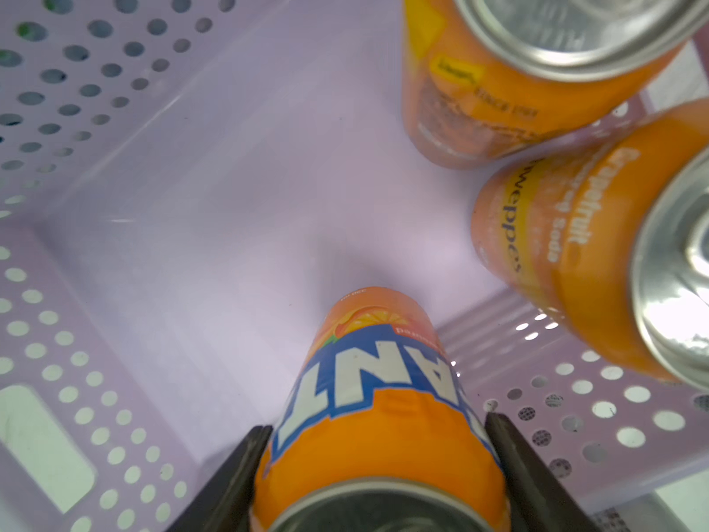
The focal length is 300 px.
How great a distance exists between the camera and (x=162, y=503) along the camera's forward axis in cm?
19.2

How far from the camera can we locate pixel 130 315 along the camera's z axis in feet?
0.65

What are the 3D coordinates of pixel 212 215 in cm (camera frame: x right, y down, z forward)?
(-8.5, -2.8, 17.8)

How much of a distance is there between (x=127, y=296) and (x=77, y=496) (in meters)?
0.10

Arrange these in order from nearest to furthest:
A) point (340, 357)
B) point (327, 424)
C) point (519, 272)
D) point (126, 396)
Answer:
point (327, 424) → point (340, 357) → point (519, 272) → point (126, 396)

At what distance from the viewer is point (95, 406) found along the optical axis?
187 millimetres

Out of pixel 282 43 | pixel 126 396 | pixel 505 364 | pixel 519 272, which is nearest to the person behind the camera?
pixel 519 272

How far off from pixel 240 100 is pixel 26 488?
20.8cm

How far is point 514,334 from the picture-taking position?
17.7cm

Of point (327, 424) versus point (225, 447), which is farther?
point (225, 447)

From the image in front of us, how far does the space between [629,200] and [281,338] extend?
176 millimetres

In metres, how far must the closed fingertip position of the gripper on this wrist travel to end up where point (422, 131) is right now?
0.11

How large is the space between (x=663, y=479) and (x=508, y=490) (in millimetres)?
96

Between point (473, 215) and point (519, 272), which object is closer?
point (519, 272)

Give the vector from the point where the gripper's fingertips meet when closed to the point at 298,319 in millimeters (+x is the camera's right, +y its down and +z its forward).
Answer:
(-36, -19, 93)

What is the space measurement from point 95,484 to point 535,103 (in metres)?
0.26

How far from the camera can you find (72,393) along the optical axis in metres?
0.18

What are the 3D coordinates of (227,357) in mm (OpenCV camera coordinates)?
(-85, 57, 199)

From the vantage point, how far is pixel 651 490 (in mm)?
112

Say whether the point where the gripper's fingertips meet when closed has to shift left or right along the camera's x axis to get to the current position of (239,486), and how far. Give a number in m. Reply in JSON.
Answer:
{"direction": "left", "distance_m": 0.026}

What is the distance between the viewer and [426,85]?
7.8cm

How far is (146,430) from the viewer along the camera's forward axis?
20.5 cm

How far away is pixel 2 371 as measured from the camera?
158 mm

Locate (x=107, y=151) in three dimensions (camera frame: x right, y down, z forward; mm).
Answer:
(-141, -61, 172)

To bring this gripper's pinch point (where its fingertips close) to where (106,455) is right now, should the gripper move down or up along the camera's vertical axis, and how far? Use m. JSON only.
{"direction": "down", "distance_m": 0.057}

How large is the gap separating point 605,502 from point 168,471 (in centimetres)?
24.6

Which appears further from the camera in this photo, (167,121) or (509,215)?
(167,121)
